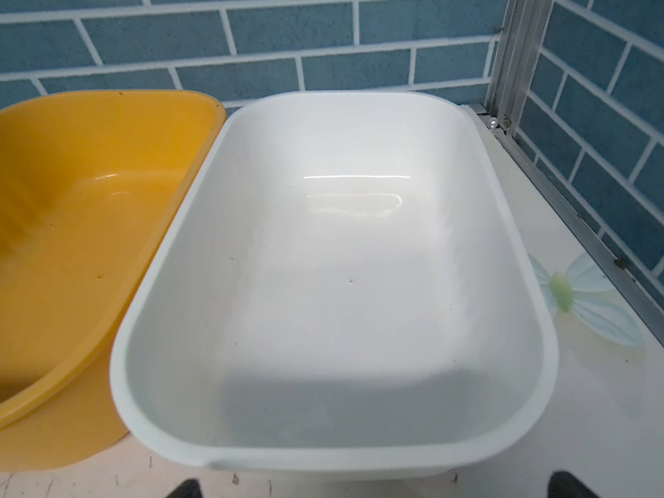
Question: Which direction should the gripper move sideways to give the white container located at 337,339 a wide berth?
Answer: Right.

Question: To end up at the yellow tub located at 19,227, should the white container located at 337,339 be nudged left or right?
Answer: Left.

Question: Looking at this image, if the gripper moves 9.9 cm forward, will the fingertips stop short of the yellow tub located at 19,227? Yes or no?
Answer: Yes.

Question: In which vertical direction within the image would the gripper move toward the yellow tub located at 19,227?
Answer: Up.

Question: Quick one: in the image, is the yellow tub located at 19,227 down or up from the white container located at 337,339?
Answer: Up.

